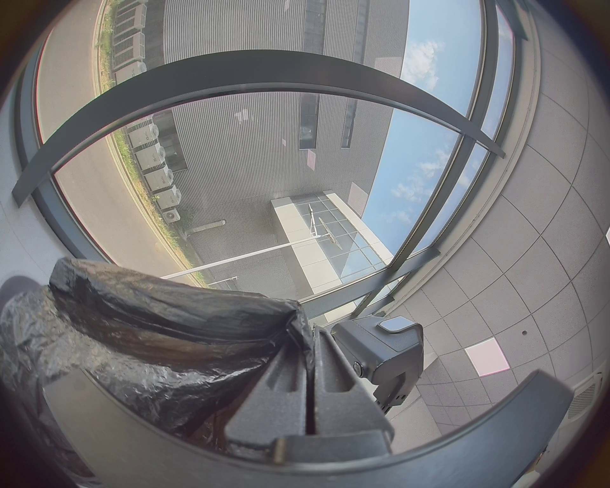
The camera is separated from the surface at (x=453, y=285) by 1.7 metres.
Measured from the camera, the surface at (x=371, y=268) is 1.6 metres away.
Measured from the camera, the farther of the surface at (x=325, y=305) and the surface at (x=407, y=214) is the surface at (x=325, y=305).
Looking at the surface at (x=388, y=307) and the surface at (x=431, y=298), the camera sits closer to the surface at (x=431, y=298).
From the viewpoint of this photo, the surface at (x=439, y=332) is 2.0 metres away.
